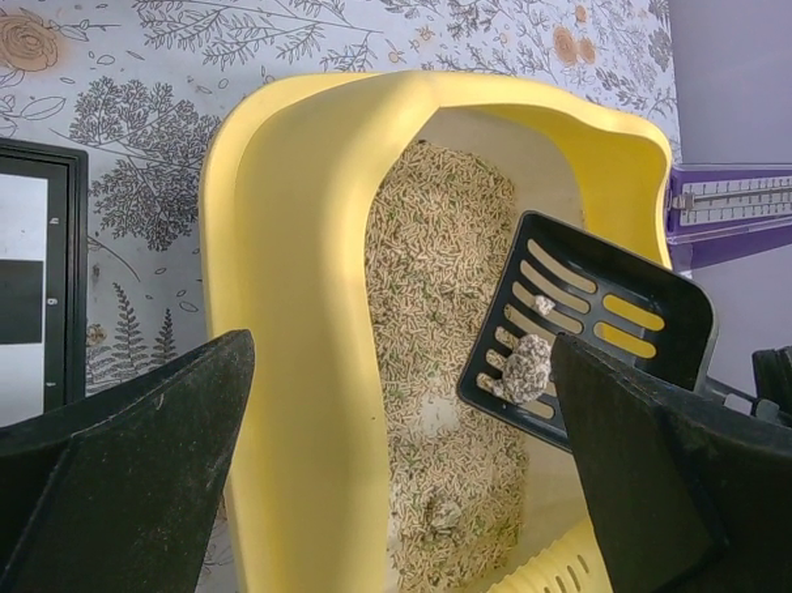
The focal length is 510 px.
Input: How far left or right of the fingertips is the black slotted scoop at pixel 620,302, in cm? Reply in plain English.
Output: Relative to the jaws, the side-to-side position of the black slotted scoop at pixel 620,302 is 11.0 centimeters right.
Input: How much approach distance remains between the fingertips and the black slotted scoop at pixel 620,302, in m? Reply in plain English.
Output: In the pointing direction, the distance still to close between the jaws and the black slotted scoop at pixel 620,302 is 0.080 meters.
